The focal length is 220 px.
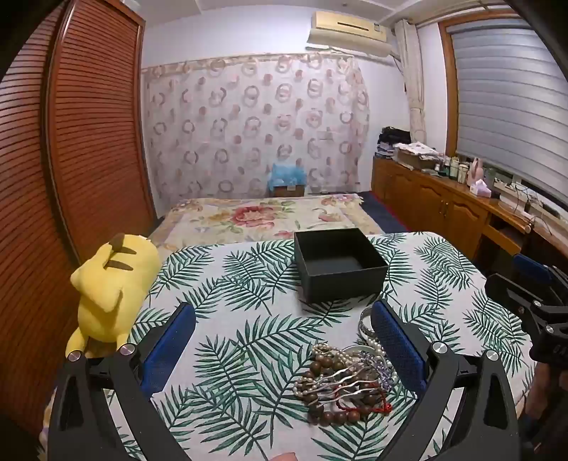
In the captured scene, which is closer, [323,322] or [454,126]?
[323,322]

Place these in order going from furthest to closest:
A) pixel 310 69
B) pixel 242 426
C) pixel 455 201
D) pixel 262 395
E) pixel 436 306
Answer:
1. pixel 310 69
2. pixel 455 201
3. pixel 436 306
4. pixel 262 395
5. pixel 242 426

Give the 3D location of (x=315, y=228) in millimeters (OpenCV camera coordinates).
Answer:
(166, -68, 1158)

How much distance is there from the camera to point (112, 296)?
15.78 inches

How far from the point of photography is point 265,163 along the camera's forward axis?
2101 millimetres

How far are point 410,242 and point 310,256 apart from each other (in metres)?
0.258

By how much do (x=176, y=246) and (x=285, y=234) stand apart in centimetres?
53.3

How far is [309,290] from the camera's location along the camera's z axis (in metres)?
0.303

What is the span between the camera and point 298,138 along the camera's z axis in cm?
201.8

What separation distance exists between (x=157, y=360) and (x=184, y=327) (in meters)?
0.028

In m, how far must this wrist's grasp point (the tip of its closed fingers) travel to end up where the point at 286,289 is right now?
0.224

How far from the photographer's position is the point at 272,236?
107.8 centimetres

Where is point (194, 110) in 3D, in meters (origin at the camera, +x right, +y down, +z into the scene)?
(-0.864, -1.266, 1.715)

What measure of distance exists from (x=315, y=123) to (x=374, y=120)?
0.677 metres

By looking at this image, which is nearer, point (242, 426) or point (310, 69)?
point (242, 426)

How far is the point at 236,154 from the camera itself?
6.573ft

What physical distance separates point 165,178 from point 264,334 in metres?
2.243

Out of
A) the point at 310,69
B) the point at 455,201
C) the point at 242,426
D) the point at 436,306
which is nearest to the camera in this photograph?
the point at 242,426

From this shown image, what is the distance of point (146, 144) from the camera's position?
176.5 cm

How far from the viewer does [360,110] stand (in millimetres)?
1882

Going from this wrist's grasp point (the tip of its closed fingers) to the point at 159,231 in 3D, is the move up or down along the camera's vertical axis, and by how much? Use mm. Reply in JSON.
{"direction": "up", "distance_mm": 90}

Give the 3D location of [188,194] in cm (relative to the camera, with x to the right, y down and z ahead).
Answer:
(-100.3, -49.0, 211.5)

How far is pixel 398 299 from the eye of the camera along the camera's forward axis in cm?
31.5

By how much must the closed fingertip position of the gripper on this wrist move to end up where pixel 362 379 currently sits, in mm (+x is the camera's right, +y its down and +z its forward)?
(85, 113, 58)

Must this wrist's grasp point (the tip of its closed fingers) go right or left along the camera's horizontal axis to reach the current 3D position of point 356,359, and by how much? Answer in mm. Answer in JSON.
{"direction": "right", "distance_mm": 89}

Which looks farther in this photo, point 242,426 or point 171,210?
point 171,210

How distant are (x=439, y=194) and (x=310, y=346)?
1.614 m
